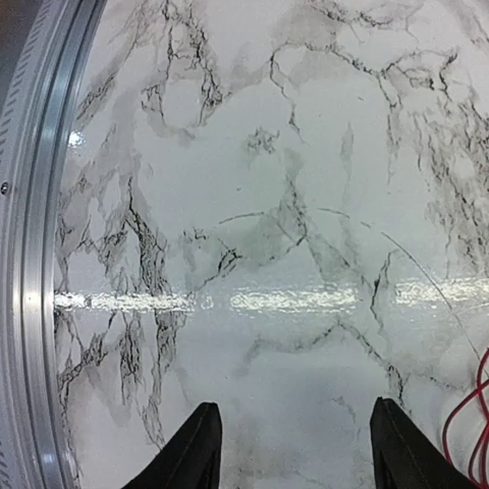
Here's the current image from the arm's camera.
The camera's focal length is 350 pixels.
**Question:** So how far away from us is the bare marble in this picture in cm?
**Answer:** 15.7 cm

**Question:** Compute the up-down displacement of the bare marble from the gripper's pointing axis in the gripper frame. Give it in cm.
**Answer:** up by 3.8 cm

